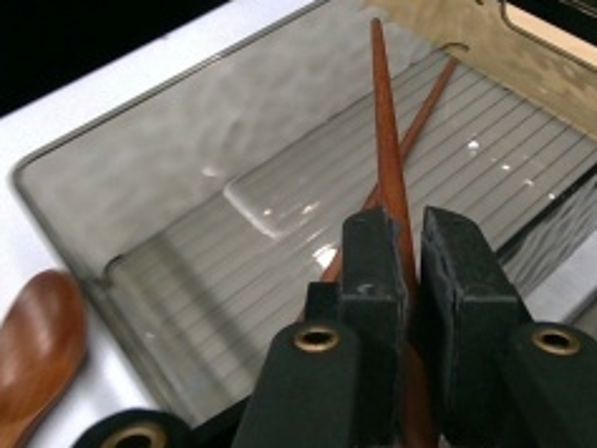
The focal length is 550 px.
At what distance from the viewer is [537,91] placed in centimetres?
30.1

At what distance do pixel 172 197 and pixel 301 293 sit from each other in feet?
0.269

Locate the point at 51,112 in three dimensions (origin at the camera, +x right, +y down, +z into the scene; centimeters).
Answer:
(-15.3, -7.0, 35.5)

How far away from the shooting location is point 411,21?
0.312 m

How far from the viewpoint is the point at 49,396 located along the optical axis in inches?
9.23

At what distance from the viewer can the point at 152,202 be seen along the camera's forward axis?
0.273 m

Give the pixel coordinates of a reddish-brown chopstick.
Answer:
(386,124)

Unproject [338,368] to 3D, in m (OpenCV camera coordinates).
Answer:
(0.005, 0.017, 0.063)

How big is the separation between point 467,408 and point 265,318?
7.16 inches

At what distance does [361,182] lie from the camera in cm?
28.5

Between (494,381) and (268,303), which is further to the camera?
(268,303)

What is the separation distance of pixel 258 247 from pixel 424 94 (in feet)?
0.446

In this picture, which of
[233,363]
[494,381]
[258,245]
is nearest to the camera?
[494,381]

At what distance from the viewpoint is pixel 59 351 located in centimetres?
23.9

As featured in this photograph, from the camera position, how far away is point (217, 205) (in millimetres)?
292

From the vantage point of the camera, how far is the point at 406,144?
29.2 cm

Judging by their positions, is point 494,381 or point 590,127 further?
point 590,127

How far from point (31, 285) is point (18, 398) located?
1.90 inches
